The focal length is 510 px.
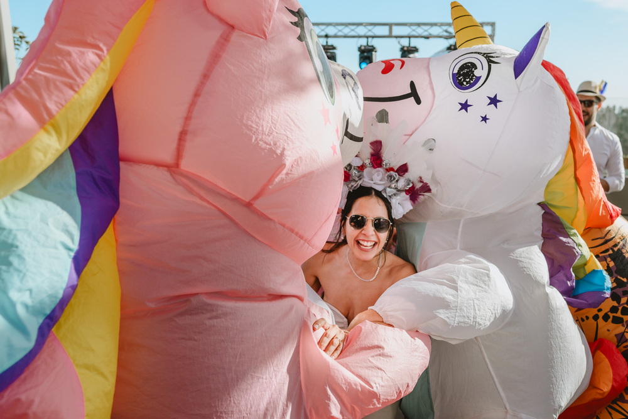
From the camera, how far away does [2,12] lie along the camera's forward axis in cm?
152

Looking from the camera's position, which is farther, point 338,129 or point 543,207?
point 543,207

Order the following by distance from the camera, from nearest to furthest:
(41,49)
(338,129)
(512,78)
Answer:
1. (41,49)
2. (338,129)
3. (512,78)

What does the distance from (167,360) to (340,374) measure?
1.35 feet

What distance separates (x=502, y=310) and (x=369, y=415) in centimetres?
56

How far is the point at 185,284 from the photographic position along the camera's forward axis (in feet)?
3.28

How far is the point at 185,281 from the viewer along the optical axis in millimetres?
1002

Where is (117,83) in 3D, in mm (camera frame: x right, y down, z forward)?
(-402, -256, 1035)

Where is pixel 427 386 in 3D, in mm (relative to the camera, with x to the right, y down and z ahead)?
(408, 637, 1825)

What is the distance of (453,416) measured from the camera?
70.2 inches

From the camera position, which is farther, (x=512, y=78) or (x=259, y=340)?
(x=512, y=78)

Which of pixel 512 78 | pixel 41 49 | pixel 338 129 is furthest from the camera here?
pixel 512 78

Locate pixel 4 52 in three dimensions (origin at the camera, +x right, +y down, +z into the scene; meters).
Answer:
(-0.94, -0.48, 1.54)

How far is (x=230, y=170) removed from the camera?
101 centimetres

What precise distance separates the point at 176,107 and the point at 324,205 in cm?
38

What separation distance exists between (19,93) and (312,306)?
0.98 meters

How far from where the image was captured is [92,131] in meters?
1.01

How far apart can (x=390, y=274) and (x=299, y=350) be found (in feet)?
2.57

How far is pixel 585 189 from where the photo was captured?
2.01 metres

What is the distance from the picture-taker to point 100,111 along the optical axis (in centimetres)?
103

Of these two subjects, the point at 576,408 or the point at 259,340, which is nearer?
the point at 259,340

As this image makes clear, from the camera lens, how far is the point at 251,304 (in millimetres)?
1049

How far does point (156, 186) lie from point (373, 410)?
0.75m
